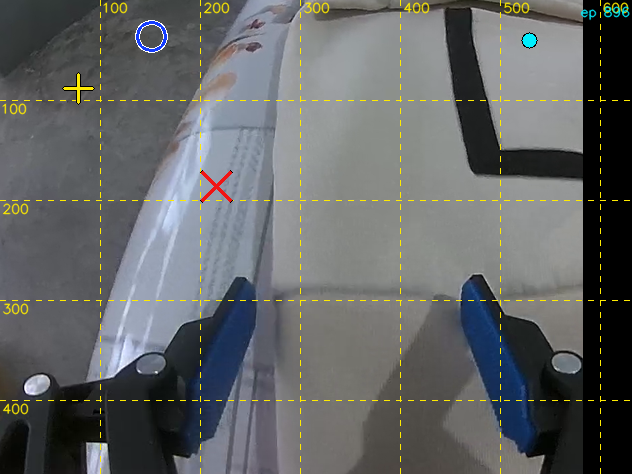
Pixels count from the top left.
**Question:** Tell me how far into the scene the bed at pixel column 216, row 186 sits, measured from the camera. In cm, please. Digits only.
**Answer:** 16

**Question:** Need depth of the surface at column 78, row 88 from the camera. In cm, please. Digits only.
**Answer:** 93

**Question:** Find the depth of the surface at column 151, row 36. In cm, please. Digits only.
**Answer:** 99

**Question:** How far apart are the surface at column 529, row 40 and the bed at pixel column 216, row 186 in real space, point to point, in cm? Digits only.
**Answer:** 19

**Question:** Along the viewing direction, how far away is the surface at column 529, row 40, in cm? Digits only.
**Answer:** 18

